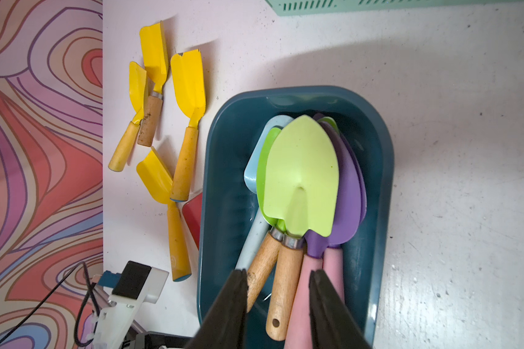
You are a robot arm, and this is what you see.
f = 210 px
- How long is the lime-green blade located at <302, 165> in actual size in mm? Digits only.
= 101
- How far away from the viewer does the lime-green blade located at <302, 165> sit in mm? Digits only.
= 184
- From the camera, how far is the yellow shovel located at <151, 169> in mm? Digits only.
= 361
